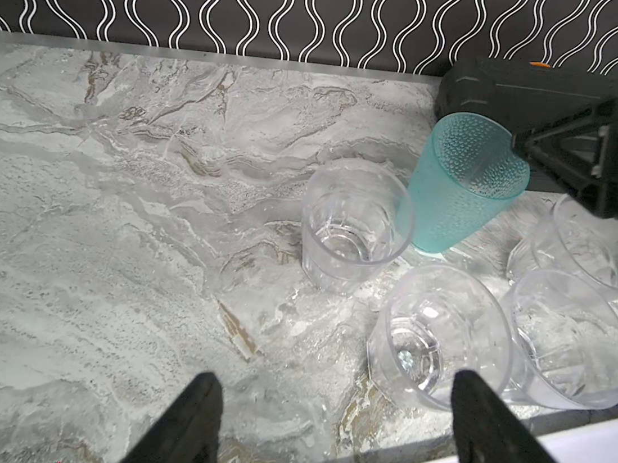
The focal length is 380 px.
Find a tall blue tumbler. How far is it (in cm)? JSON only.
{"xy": [455, 200], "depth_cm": 29.5}
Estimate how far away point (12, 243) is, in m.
0.298
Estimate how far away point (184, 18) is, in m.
0.453
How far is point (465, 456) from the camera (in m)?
0.090
